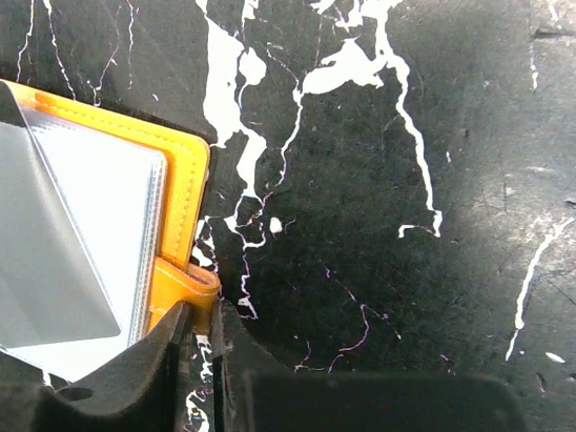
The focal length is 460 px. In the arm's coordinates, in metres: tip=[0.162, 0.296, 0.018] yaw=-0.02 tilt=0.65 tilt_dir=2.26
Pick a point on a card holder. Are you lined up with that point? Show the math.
Card holder: pixel (181, 283)
Where the gripper would land if it went straight down: (199, 310)
Error right in the picture ≈ -0.004 m
Error up in the picture ≈ 0.011 m
Picture right, in the arm's axes = (cos(yaw), sin(yaw)) = (cos(-0.02), sin(-0.02)) = (1.000, -0.020)
Picture up, in the arm's axes = (-sin(yaw), cos(yaw)) = (0.020, 1.000)
Move = error right * picture right + error up * picture up = -0.004 * (1.000, -0.020) + 0.011 * (0.020, 1.000) = (-0.004, 0.011) m
Target = tip + move = (0.162, 0.296) + (-0.004, 0.011) = (0.158, 0.307) m
Distance to move = sqrt((-0.004)^2 + 0.011^2) = 0.012 m
Lined up (within 0.02 m)? 0.012 < 0.02, so yes
